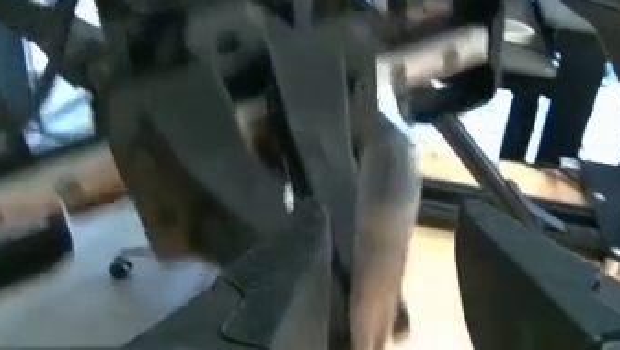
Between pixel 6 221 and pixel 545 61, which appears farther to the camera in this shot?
pixel 545 61

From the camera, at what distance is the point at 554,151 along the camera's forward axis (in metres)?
0.977

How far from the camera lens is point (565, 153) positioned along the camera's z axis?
96.7cm

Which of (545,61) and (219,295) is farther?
(545,61)

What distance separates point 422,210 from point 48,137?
51.2 cm

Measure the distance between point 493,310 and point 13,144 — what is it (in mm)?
126

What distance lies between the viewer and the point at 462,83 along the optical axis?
209 mm

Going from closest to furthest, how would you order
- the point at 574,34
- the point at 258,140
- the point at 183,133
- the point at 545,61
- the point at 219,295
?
1. the point at 219,295
2. the point at 183,133
3. the point at 258,140
4. the point at 574,34
5. the point at 545,61

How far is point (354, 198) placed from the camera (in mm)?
136

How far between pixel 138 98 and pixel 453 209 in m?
0.537

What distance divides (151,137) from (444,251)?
493 mm

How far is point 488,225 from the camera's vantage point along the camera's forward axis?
92mm

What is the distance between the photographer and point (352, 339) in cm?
12.1

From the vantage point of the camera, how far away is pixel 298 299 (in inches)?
2.83

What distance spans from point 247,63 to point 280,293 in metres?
0.108

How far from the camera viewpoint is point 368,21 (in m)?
0.182

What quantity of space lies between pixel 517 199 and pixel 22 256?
514mm

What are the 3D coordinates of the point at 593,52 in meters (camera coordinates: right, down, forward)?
(0.433, -0.186, 0.875)

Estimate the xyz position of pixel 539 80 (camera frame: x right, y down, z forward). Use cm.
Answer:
(37.3, -15.3, 93.8)

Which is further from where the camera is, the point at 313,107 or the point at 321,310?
the point at 313,107

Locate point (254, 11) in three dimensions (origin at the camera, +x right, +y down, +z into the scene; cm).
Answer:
(-1.6, -4.6, 16.8)

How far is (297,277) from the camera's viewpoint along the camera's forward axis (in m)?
0.075

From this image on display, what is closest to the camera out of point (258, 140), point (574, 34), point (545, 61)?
point (258, 140)
